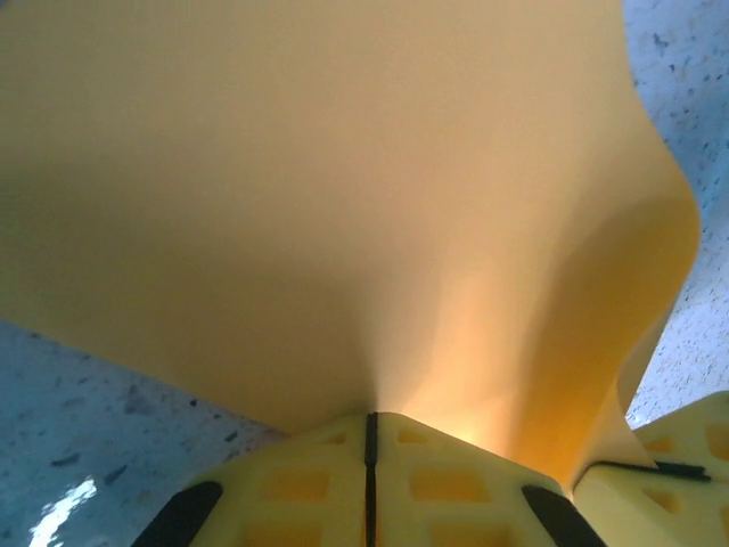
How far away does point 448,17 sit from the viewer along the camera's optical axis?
65 mm

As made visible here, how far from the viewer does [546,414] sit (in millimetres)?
117

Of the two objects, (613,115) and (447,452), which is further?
(613,115)

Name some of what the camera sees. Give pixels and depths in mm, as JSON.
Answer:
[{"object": "paper", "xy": [343, 194], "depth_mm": 68}]

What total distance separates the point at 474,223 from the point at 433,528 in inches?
2.08

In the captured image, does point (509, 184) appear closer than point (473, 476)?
No

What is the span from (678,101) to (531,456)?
97 mm

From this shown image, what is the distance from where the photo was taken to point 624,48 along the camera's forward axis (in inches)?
3.42

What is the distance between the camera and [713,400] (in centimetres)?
10.4

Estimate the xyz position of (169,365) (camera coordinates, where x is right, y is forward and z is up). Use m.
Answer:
(-0.028, 0.063, -0.013)

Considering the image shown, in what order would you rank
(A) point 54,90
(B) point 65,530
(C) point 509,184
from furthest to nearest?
(C) point 509,184
(B) point 65,530
(A) point 54,90

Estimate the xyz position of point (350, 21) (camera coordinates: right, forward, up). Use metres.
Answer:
(-0.002, 0.058, 0.033)

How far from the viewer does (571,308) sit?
0.12m

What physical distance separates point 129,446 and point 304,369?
0.094ft

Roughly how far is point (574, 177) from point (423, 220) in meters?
0.04

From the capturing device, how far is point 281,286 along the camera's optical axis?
6.8cm

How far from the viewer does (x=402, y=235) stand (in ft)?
0.25

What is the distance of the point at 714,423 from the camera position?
0.10m
